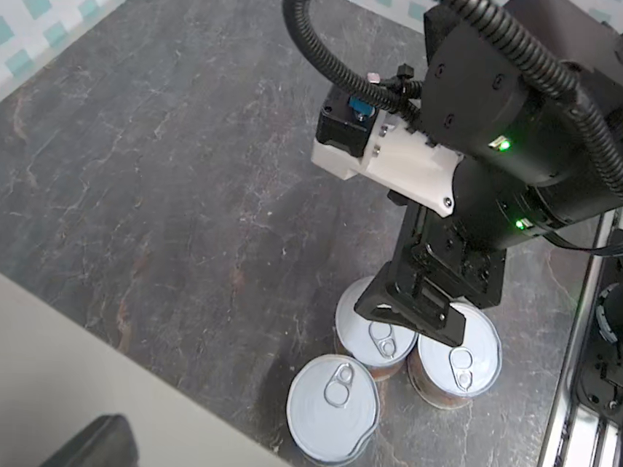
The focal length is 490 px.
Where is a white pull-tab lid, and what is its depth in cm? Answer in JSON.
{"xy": [335, 404], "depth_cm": 39.6}
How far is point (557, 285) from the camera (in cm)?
53.2
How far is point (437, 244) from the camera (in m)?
0.280
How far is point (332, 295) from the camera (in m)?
0.505
